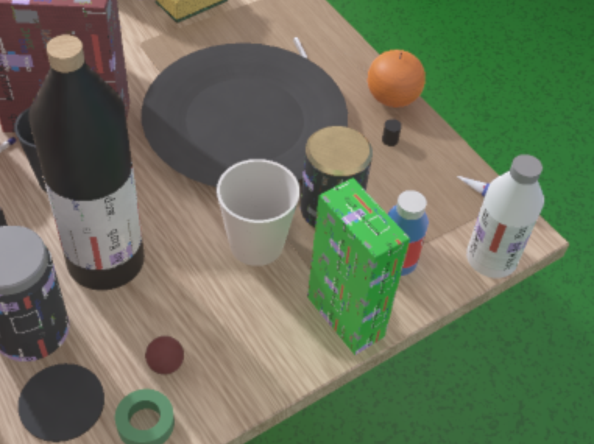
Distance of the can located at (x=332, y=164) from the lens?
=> 96.8cm.
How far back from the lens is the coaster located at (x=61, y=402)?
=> 89.3cm.
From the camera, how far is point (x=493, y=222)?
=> 95.8cm.
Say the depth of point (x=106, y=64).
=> 102.9cm.
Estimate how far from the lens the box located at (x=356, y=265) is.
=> 85.0cm.
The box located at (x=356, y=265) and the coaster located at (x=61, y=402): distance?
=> 32.7cm.
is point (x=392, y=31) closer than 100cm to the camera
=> No.
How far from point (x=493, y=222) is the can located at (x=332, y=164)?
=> 18.2cm.
